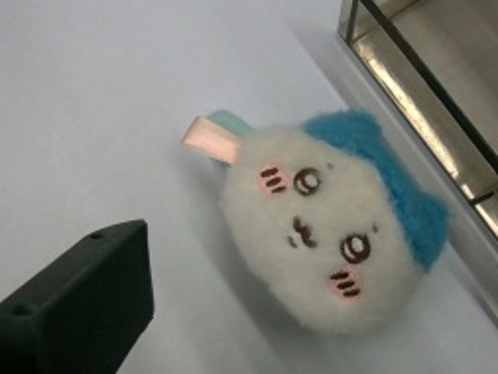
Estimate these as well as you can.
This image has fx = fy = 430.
Does the small white plush toy @ (331,229) measure less than 11 centimeters from side to side? yes
How far off is the small white plush toy @ (331,229) from whoever took this picture? 10.8 centimeters
